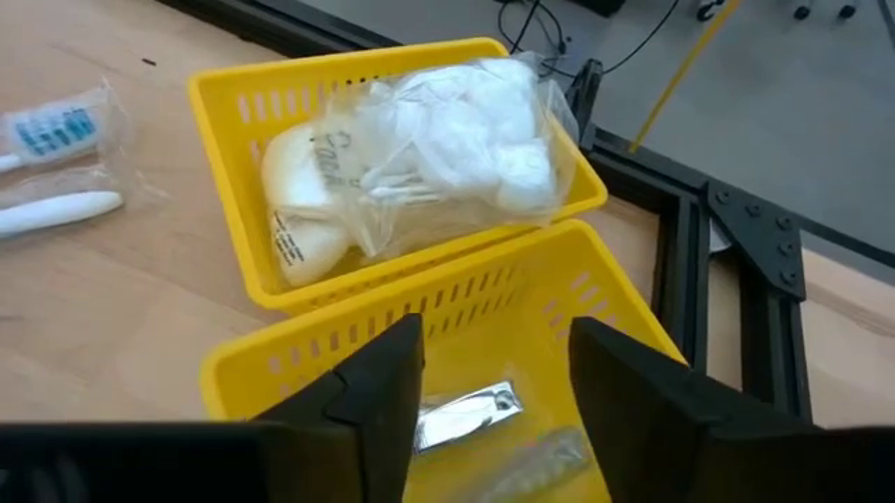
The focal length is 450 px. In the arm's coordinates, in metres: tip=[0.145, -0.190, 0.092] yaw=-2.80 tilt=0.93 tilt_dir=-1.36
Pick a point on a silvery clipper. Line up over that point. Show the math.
Silvery clipper: at (469, 417)
Where the gripper would land: (439, 411)
Error right in the image ≈ 0.012 m
Error up in the image ≈ -0.002 m
Image right, in the arm's axes = (cos(yaw), sin(yaw)) = (cos(-2.80), sin(-2.80)) = (-0.942, -0.335)
Image up, in the arm's axes = (-sin(yaw), cos(yaw)) = (0.335, -0.942)
Move = error right × image right + error up × image up = 0.012 × (-0.942, -0.335) + (-0.002) × (0.335, -0.942) = (-0.012, -0.002) m
New position = tip + move = (0.145, -0.190) + (-0.012, -0.002) = (0.133, -0.192) m
Length of the move = √((-0.012)² + (-0.002)²) = 0.012 m
Lined up to begin with (within 0.02 m)? 0.012 < 0.02, so yes
